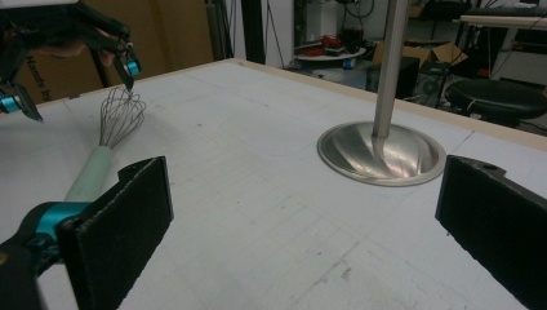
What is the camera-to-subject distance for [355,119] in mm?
418

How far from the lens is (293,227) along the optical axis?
0.243m

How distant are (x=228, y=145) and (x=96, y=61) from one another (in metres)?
1.830

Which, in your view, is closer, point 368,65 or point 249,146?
point 249,146

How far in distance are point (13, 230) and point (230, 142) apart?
0.233 m

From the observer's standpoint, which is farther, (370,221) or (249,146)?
(249,146)

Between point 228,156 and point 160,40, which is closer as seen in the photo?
point 228,156

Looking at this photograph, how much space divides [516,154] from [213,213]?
346mm

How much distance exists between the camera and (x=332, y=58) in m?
2.877

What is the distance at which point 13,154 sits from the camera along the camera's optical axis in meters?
0.380

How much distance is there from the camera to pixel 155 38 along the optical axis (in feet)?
6.002

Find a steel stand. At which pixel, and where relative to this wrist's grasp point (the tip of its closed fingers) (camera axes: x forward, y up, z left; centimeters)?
[382, 151], offset (21.3, 1.0, -11.8)

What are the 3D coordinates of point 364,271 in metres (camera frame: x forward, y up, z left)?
(0.203, -0.085, -0.066)

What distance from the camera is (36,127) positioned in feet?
1.482

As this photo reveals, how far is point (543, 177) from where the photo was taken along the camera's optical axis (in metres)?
0.282

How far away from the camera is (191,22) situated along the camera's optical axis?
1.964 meters

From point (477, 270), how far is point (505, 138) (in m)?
0.232

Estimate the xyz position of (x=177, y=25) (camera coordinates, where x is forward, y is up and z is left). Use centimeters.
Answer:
(189.8, 87.8, 65.3)
